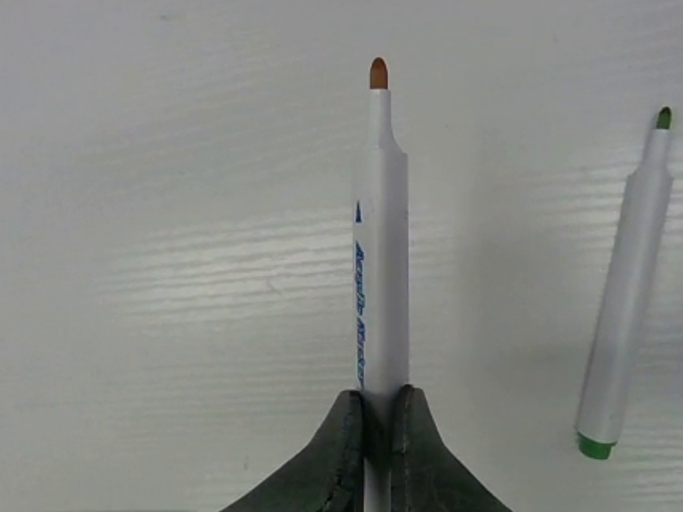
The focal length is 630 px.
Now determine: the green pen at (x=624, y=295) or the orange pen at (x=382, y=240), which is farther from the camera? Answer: the green pen
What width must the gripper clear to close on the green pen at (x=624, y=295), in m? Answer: 0.014 m
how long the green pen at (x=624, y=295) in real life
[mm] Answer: 112 mm
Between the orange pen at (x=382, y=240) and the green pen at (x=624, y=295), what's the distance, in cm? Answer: 10.3 cm
